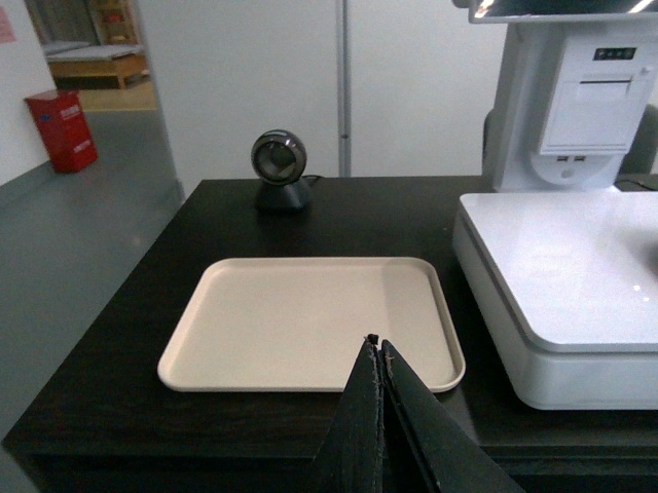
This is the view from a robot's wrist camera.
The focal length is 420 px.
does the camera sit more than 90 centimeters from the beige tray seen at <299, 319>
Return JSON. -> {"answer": false}
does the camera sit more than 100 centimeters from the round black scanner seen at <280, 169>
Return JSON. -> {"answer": false}
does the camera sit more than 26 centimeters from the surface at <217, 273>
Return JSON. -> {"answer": true}
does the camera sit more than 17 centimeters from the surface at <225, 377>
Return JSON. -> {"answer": true}
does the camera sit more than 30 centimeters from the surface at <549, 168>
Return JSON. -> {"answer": true}
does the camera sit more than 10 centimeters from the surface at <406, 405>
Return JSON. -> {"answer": false}
